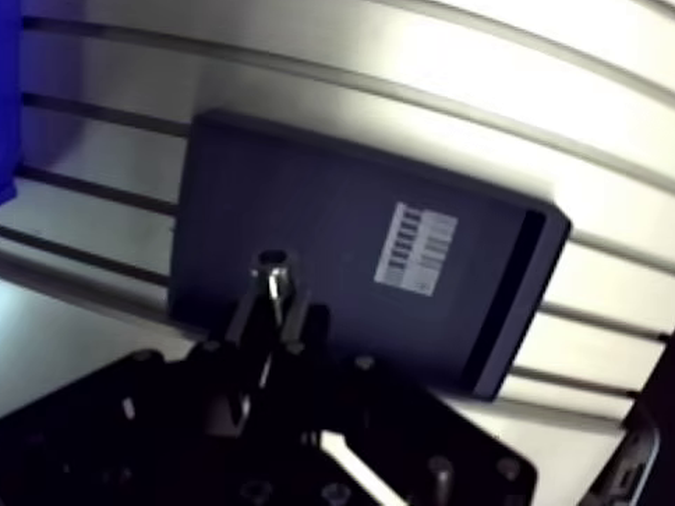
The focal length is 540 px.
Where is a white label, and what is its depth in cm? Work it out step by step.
Location: (421, 232)
Opposite edges: (403, 289), (427, 211)
Apparent size = √((427 - 403)² + (289 - 211)²) = 82 px
Real size ≈ 4.9 cm
Distance = focal length × real size / apparent size = 540 × 4.9 / 82 = 32.3 cm
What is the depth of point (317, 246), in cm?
30.9
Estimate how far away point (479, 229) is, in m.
0.303
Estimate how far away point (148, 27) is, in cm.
26.7
